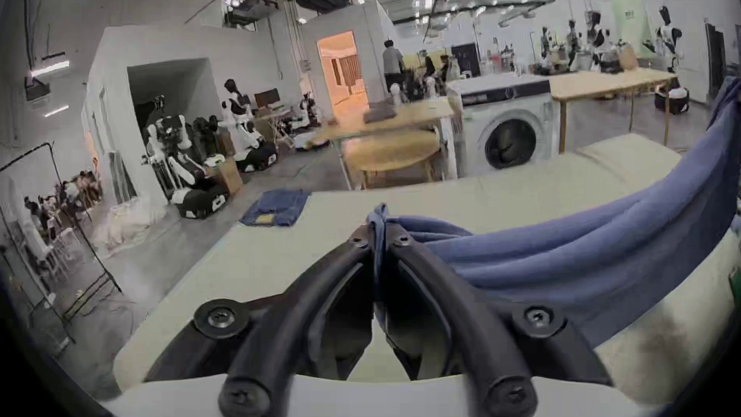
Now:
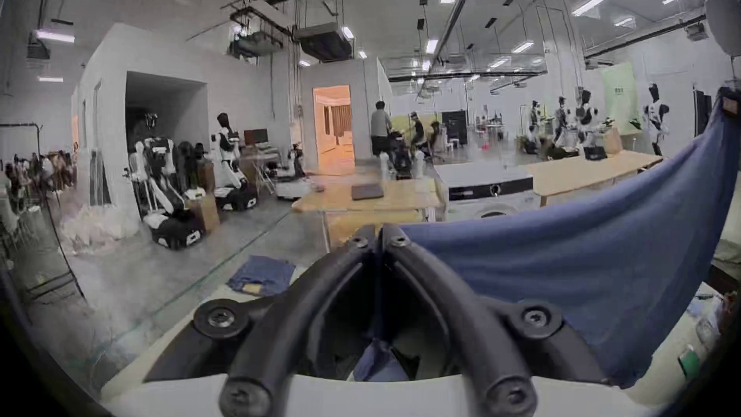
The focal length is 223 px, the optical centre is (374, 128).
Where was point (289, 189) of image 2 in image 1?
[306, 138]
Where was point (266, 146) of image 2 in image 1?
[279, 105]
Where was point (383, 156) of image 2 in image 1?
[395, 88]
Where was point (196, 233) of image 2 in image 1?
[221, 198]
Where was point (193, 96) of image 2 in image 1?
[197, 74]
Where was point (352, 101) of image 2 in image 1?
[358, 48]
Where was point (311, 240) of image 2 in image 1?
[331, 178]
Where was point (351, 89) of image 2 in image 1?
[355, 35]
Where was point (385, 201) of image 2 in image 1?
[398, 119]
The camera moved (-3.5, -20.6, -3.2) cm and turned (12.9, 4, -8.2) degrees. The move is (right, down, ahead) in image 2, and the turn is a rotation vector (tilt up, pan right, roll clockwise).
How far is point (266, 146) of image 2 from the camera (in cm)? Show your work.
Same point in image 1: (279, 105)
Lens distortion: too large to triangulate
Estimated depth ≈ 520.4 cm
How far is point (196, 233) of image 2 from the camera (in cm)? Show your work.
Same point in image 1: (221, 198)
Lens distortion: too large to triangulate
Estimated depth ≈ 186.7 cm
